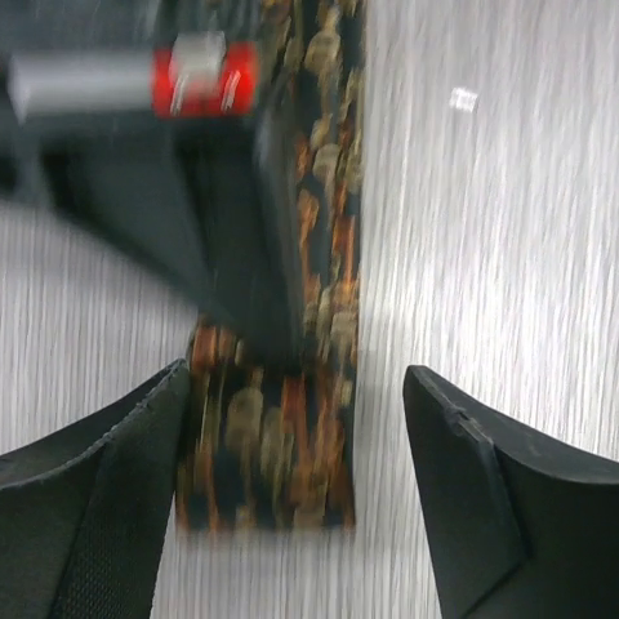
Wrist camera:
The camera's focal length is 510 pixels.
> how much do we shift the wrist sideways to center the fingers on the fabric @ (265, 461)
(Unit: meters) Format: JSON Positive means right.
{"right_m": -0.012}
